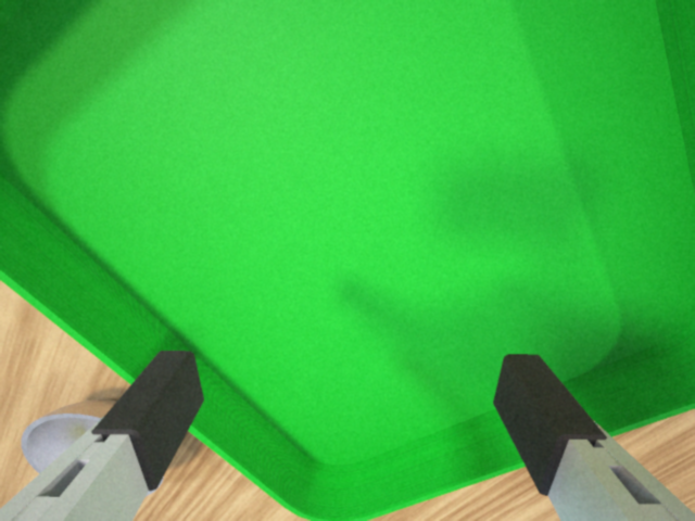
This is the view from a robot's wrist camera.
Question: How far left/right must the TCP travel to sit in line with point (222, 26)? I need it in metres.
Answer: 0.046 metres left

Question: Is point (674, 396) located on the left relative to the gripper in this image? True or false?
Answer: false

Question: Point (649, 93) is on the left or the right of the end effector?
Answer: right

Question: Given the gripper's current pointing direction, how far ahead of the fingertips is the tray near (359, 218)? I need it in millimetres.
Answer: 84 millimetres

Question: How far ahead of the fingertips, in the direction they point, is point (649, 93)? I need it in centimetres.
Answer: 8.1 centimetres

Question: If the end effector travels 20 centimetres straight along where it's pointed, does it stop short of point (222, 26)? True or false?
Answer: false

